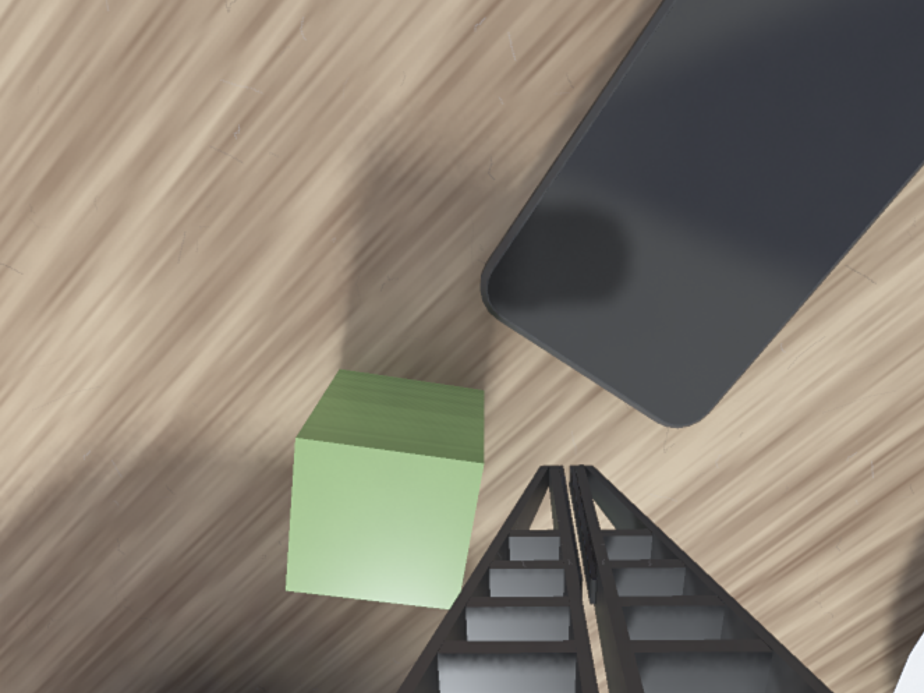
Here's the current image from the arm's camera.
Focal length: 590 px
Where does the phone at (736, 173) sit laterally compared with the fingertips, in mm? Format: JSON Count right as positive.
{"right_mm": 46}
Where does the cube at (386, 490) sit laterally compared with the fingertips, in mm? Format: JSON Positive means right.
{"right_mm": -38}
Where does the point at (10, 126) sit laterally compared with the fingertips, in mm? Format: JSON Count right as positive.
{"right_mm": -132}
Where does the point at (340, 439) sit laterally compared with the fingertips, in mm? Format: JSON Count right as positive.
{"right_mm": -48}
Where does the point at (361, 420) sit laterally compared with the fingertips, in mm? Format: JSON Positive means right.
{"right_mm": -45}
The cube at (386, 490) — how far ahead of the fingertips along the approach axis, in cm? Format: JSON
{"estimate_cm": 2.3}
